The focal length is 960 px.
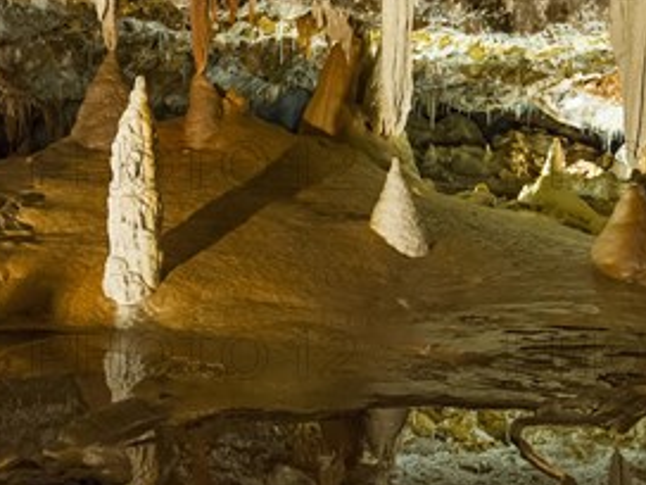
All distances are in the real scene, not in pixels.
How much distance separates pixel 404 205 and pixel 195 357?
14.5 ft

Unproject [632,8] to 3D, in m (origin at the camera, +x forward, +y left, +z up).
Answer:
(10.39, -3.27, 2.48)

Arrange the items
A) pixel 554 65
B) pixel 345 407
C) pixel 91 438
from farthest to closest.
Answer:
1. pixel 554 65
2. pixel 345 407
3. pixel 91 438

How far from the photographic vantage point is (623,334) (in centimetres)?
940

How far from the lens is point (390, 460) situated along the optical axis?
5.45 meters

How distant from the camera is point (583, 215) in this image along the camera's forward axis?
1611 cm

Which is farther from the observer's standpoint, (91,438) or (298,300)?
(298,300)

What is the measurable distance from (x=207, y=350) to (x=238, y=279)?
1.95 metres

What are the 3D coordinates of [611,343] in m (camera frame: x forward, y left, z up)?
(9.01, -2.63, -0.92)

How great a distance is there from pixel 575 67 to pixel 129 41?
9255 mm

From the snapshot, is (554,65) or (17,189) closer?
(17,189)

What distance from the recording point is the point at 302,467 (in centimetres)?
524

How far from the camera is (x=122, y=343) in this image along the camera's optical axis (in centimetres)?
849

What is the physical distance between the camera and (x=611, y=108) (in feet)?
75.7

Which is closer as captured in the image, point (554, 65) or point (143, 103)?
point (143, 103)

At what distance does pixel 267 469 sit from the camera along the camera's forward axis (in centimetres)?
518

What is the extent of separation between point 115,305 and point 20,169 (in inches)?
148

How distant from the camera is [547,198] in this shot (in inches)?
648

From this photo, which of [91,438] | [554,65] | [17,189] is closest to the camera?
[91,438]

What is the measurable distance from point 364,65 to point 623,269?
6.87 m

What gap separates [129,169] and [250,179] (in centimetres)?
345

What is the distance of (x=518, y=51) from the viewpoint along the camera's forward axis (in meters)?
19.1

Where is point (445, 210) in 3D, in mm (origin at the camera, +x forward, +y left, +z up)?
(13391, -1673, 445)
